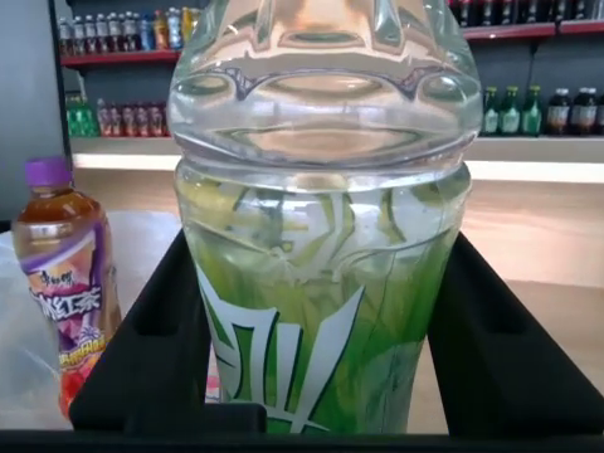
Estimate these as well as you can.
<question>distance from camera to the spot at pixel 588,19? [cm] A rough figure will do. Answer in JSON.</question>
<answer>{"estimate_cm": 148}</answer>
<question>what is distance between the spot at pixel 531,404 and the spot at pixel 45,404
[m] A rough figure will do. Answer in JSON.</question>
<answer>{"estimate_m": 0.42}</answer>
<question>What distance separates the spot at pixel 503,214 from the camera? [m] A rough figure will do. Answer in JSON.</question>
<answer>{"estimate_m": 0.53}</answer>
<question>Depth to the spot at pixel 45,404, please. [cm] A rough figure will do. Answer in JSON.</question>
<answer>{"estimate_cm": 36}</answer>
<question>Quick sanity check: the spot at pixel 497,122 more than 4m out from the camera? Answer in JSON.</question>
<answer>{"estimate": false}</answer>
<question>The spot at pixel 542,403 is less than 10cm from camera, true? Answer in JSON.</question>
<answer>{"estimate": true}</answer>
